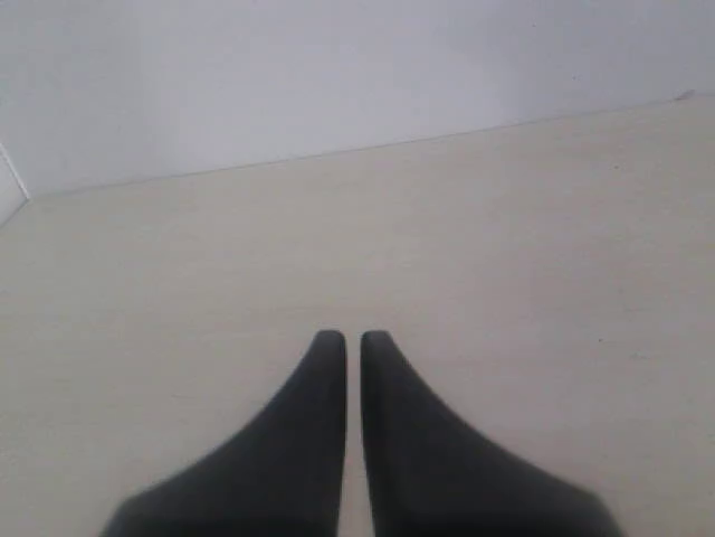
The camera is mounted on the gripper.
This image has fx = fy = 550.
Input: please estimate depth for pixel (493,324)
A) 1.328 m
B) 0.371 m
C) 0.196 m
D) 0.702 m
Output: B) 0.371 m
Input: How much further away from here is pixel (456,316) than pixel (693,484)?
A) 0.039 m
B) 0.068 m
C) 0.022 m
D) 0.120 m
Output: D) 0.120 m
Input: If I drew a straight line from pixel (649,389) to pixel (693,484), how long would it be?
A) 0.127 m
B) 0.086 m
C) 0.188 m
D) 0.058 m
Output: D) 0.058 m
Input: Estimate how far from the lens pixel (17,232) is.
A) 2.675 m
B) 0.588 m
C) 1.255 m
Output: B) 0.588 m
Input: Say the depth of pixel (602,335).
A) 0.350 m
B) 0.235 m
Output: A) 0.350 m
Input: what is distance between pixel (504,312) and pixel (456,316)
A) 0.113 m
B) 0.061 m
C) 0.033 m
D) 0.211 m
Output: C) 0.033 m
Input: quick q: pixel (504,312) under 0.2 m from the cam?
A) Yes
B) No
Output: B) No
